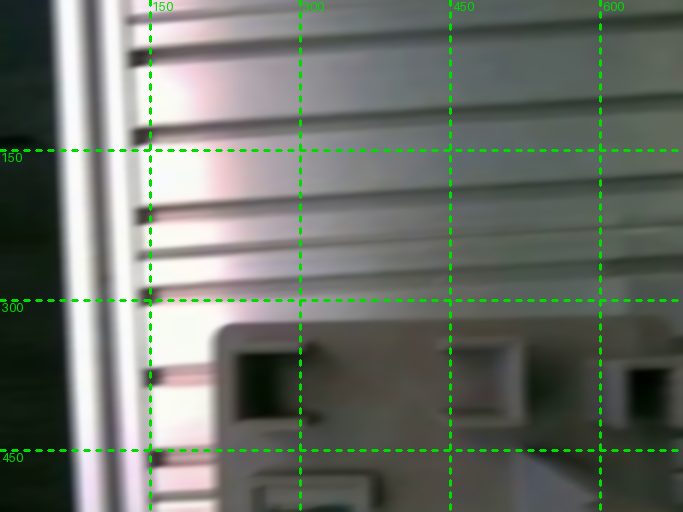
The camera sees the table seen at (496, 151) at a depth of 14.2 inches.
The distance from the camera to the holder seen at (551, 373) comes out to 13.4 inches.
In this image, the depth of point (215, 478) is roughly 13.4 inches.
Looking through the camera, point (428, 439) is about 13.3 inches away.
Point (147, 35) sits 14.9 inches from the camera.
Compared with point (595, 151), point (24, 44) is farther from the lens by 37.0 inches.
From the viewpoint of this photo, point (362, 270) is 14.1 inches away.
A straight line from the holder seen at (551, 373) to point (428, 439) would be 2.6 inches long.
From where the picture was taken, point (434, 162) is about 14.2 inches away.
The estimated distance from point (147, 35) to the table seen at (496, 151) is 7.3 inches.
